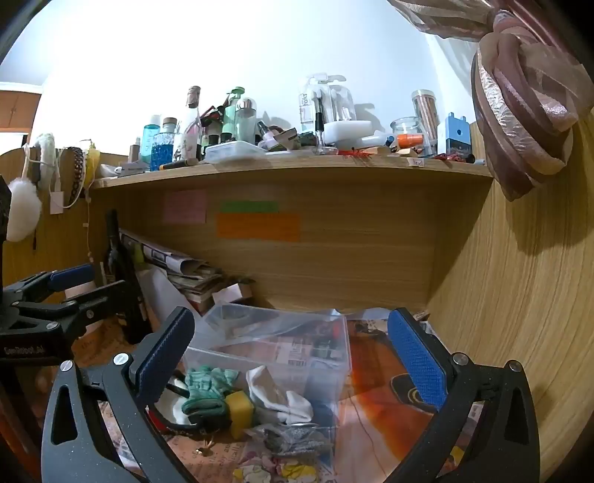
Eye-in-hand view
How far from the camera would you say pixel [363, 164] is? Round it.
about 25 centimeters
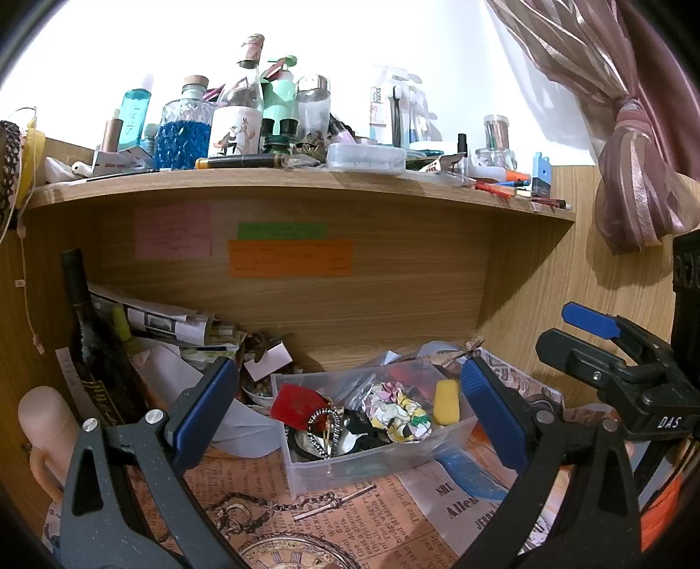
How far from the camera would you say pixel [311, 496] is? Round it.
about 24 centimeters
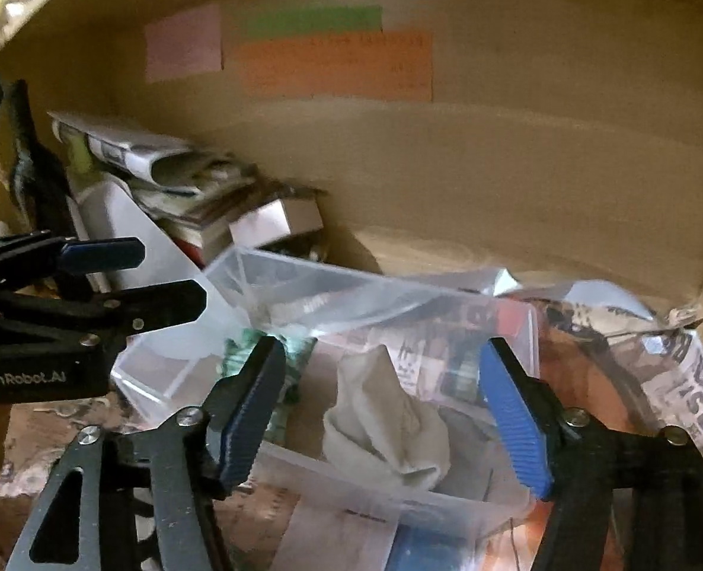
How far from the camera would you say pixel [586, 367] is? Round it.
about 28 centimeters
